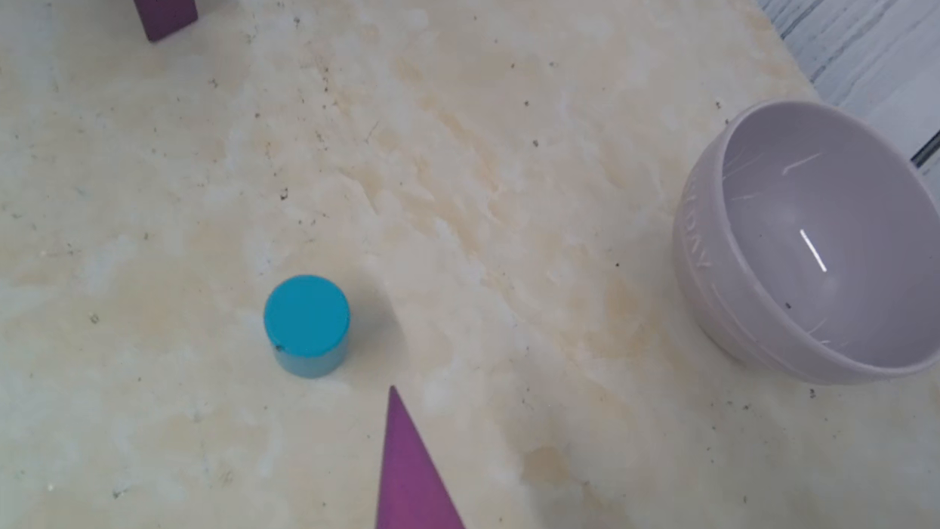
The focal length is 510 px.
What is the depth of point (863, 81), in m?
0.32
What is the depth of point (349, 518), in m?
0.19
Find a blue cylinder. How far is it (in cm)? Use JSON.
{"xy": [306, 326], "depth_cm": 17.8}
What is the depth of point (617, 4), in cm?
32.0
